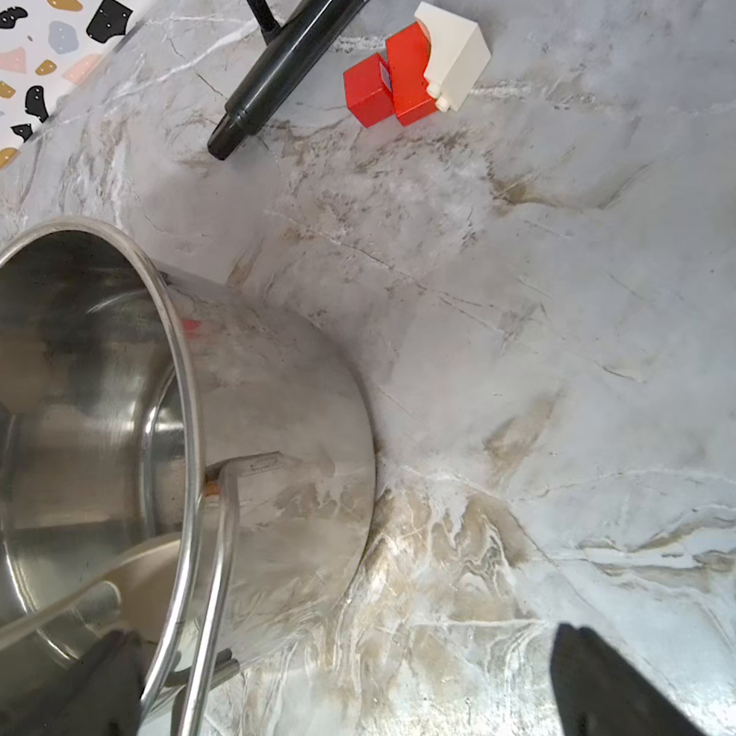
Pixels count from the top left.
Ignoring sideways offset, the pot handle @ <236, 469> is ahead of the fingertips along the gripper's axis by 108 mm.
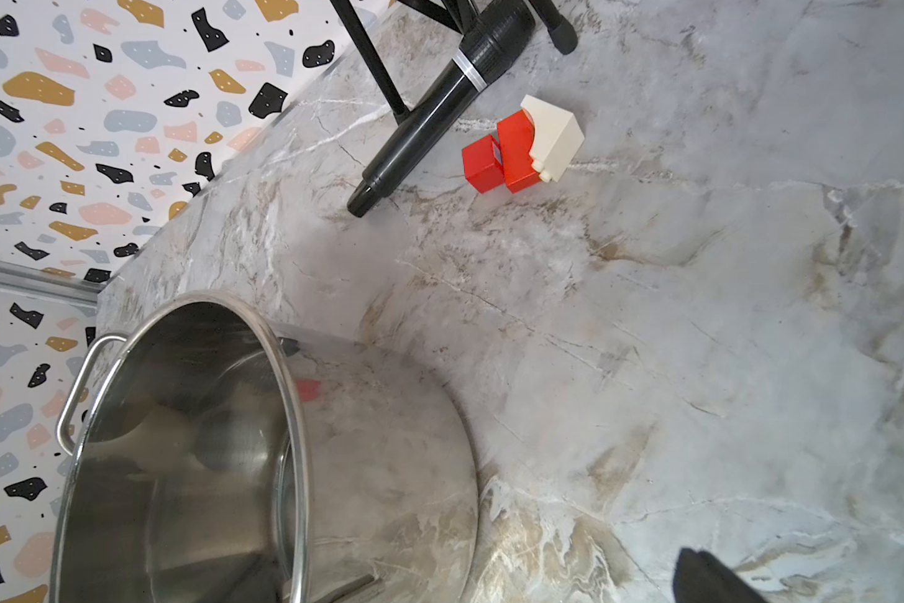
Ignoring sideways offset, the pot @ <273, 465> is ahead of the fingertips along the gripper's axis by 231 mm.
